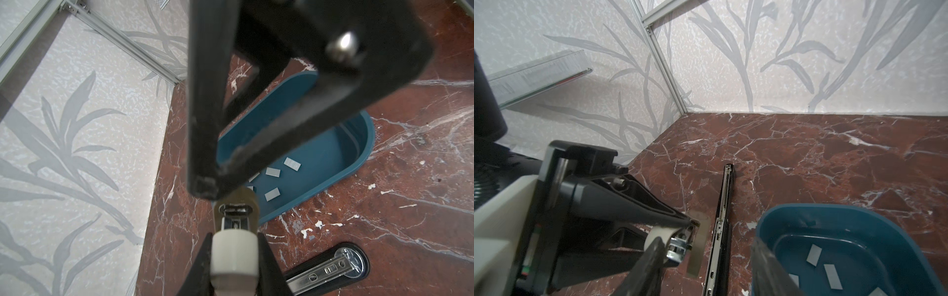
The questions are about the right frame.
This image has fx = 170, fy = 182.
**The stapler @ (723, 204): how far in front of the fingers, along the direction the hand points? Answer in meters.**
0.195 m.

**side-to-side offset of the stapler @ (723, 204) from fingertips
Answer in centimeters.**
Right 4.3 cm.

